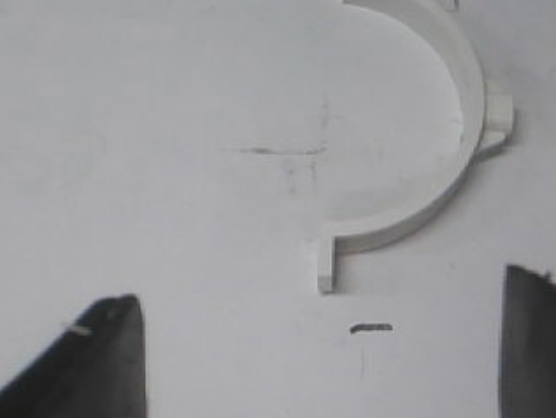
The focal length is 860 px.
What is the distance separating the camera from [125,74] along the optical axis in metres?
0.367

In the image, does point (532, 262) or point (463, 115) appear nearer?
point (532, 262)

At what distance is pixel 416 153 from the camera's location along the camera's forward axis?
0.350 metres

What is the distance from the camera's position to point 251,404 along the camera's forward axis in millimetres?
316

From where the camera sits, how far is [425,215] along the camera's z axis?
328 millimetres

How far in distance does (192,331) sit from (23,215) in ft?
0.270

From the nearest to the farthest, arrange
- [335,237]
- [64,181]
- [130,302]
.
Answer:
[130,302] → [335,237] → [64,181]

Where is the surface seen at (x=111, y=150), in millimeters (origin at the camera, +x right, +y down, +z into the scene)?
(-68, -24, 355)

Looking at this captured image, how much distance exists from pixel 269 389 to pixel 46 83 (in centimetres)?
15.9

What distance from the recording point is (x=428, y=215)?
1.090ft

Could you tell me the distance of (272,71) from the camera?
366 mm

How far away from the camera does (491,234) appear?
1.100 feet

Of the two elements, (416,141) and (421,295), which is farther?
(416,141)

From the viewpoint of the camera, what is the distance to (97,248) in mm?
340

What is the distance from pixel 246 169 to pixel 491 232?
0.100 meters

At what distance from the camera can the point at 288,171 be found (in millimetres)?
349

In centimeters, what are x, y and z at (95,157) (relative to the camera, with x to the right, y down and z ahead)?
(-7.4, -2.1, 35.4)

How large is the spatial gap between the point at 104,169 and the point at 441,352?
149mm

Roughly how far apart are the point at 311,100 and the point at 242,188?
48 millimetres

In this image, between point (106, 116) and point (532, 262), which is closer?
point (532, 262)

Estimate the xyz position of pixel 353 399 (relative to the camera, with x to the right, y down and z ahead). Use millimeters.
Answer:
(27, 67, 315)

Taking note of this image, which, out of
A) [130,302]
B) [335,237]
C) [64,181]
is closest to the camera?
[130,302]

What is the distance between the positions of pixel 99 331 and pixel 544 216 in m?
0.265
